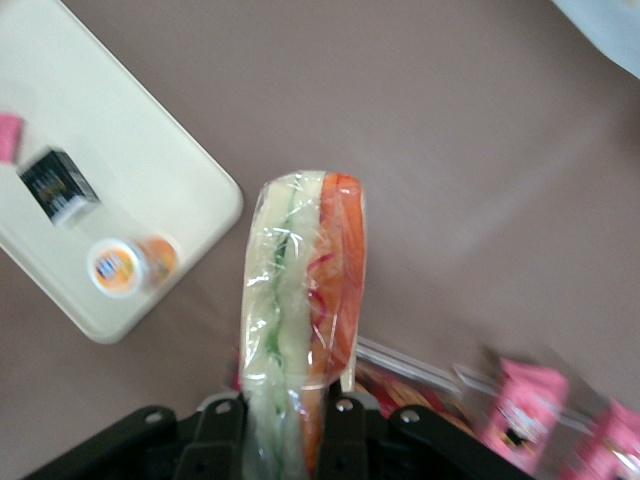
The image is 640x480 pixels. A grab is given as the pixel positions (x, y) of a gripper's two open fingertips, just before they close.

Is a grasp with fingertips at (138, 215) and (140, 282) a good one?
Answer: No

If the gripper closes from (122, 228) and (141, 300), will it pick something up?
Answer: Yes

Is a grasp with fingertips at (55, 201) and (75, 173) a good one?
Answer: No

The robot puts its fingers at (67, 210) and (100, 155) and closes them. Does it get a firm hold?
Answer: No

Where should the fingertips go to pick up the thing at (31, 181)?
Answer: [[58, 229], [105, 190]]

